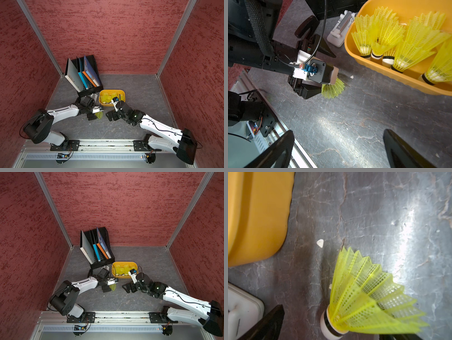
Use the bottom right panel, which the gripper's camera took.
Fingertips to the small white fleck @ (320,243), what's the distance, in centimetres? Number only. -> 7
